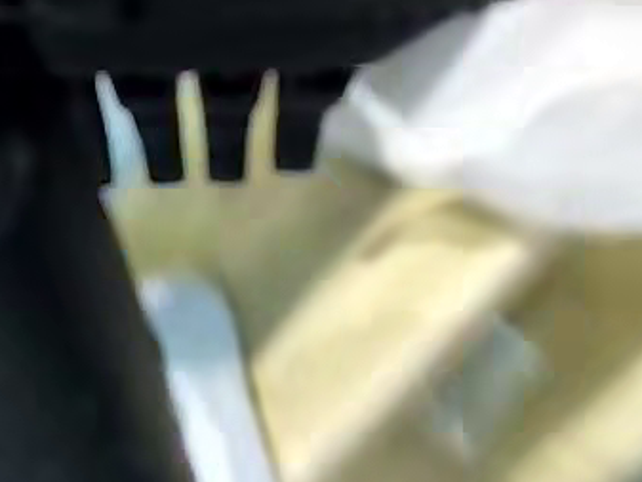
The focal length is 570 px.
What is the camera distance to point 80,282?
2.16 inches

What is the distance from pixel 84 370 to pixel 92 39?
1.36 inches

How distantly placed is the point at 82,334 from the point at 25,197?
0.050 feet

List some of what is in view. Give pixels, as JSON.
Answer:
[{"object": "beige slipper", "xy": [601, 82]}]

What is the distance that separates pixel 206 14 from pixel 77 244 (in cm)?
2.7

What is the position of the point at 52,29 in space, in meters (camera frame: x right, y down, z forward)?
(-0.027, -0.021, 0.053)

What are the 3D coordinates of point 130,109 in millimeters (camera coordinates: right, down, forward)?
(-45, -31, 127)

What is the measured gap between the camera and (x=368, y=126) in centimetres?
22.4

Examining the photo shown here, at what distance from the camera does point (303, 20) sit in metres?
0.06

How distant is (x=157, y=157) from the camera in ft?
0.51

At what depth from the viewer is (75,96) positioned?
0.207 ft

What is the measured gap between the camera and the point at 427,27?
0.06 meters

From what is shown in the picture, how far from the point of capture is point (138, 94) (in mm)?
119

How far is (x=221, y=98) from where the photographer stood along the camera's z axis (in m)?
0.14
